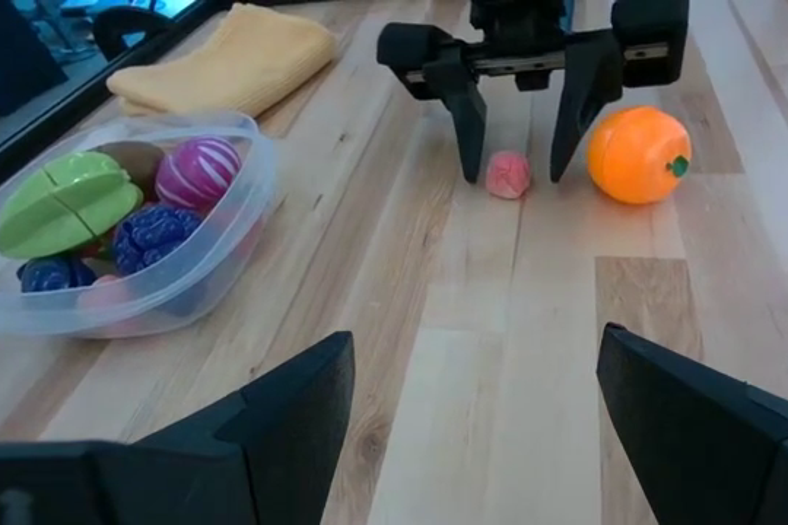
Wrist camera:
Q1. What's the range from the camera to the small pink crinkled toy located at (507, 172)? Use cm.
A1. about 29.8 cm

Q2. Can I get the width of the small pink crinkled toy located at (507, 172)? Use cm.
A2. about 2.8 cm

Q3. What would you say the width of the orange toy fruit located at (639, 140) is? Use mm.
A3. about 55 mm

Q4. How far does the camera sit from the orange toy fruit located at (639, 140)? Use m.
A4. about 0.259 m

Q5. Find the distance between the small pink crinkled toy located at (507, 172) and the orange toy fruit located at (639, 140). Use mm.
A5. about 78 mm

